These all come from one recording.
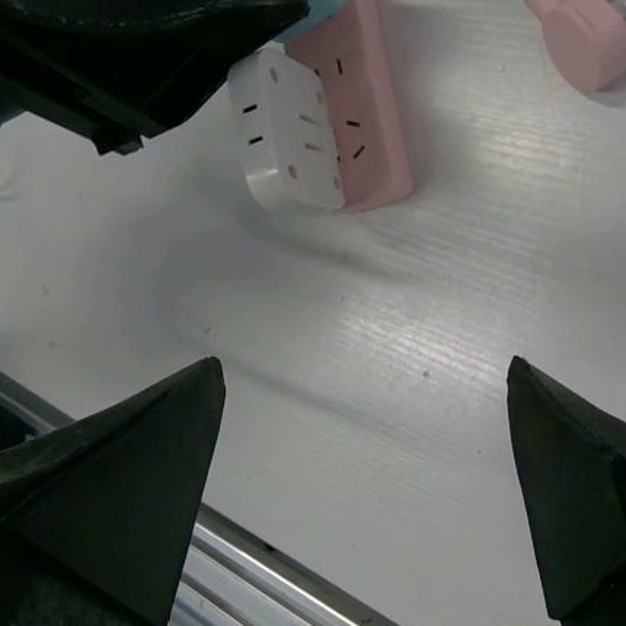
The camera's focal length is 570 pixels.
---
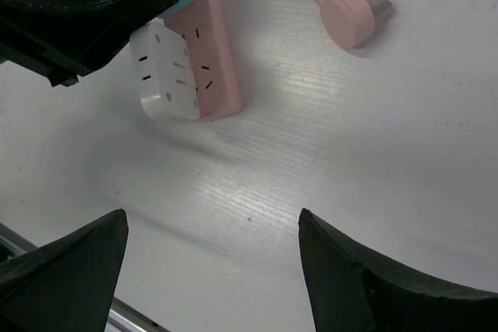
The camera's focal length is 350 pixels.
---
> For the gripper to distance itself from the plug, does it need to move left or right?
left
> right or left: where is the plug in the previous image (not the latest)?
right
